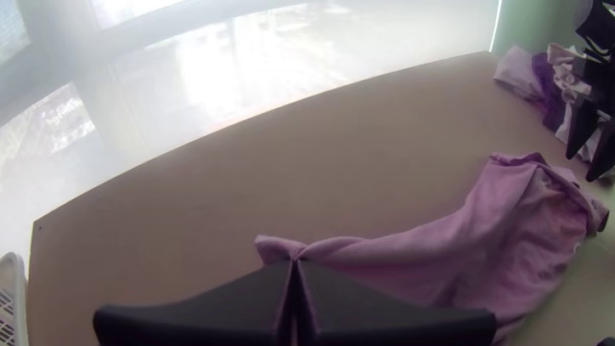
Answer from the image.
As for the surface at <269, 297> and the surface at <152, 100>, the farther away is the surface at <152, 100>.
The estimated depth of the surface at <105, 343> from the camera is 1.4 inches.
Between the surface at <59, 97> and the surface at <189, 236>, the lens is nearest to the surface at <189, 236>.
Measured in 3D, the distance from the surface at <59, 97> to the surface at <105, 343> is 22.3 inches.
The surface at <488, 8> appears at a camera distance of 32.6 inches.
The distance from the camera to the surface at <347, 141> comes out to 16.9 inches.
The estimated distance from the surface at <189, 236> to the surface at <152, 100> is 12.7 inches.
